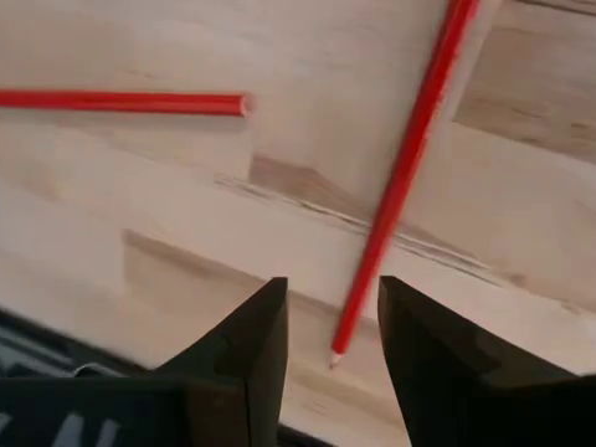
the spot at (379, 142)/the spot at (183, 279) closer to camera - the spot at (379, 142)
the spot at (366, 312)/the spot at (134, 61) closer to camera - the spot at (134, 61)
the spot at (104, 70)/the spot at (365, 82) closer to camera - the spot at (365, 82)
